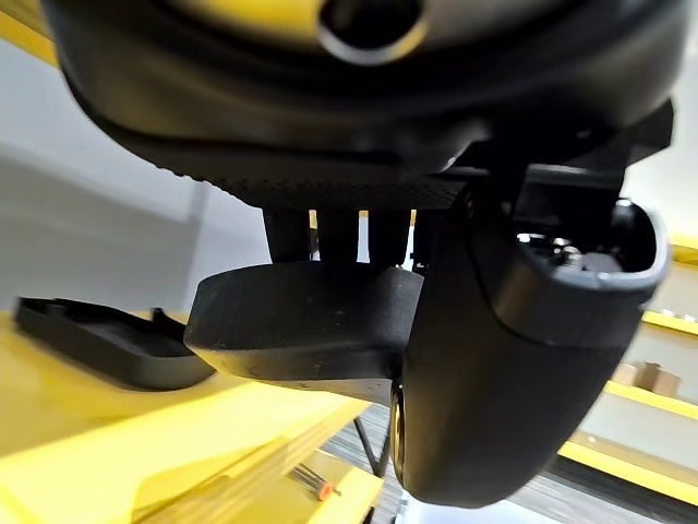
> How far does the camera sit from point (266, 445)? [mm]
278 millimeters
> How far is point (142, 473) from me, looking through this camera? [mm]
207 millimeters
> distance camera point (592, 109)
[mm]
50 millimeters
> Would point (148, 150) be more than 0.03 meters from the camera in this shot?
Yep
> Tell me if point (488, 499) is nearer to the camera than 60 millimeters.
Nope
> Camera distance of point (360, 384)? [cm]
12.3 centimeters
